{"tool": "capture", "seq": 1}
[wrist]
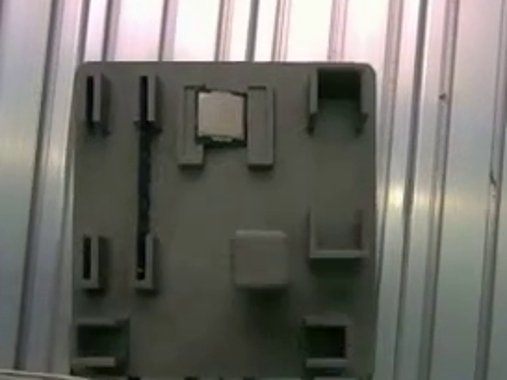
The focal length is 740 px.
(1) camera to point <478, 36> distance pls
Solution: Approximately 53.5 cm.
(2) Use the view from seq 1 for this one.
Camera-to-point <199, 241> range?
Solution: Approximately 50.7 cm.
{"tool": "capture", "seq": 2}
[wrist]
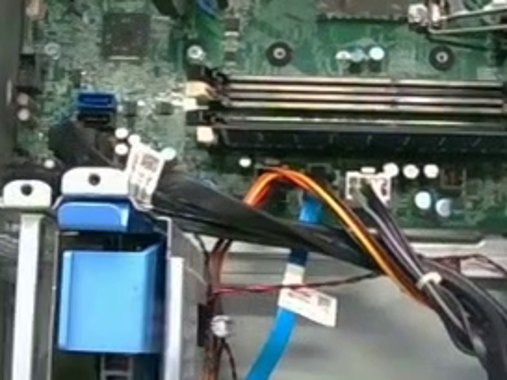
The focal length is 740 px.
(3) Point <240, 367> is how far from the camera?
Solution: Approximately 33.4 cm.
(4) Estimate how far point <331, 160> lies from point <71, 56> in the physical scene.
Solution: Approximately 13.0 cm.
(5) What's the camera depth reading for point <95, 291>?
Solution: Approximately 19.2 cm.
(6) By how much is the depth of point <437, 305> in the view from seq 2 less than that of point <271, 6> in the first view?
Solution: 27.9 cm.
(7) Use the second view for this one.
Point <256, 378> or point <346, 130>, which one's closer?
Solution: Point <256, 378>.
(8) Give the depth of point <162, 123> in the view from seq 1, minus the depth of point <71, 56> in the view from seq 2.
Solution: 16.4 cm.
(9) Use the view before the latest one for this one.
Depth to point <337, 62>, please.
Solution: Approximately 53.4 cm.
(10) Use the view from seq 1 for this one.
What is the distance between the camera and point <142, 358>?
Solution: Approximately 49.5 cm.
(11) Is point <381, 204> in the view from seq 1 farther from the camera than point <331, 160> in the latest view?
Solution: Yes.
